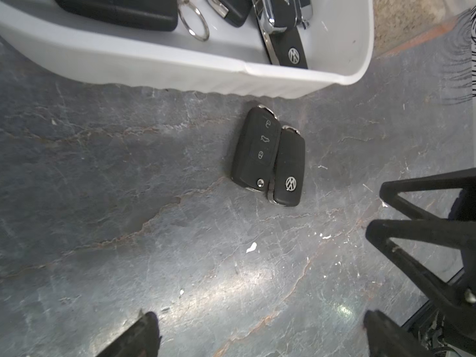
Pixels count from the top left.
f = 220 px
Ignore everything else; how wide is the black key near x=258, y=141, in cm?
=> That'd be about 3.4 cm.
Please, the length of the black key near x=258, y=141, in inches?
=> Probably 2.7 in.
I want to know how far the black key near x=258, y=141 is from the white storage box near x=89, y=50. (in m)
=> approx 0.116 m
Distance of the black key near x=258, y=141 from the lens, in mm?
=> 178 mm, roughly.
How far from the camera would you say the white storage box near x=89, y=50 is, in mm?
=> I'd say 79 mm.
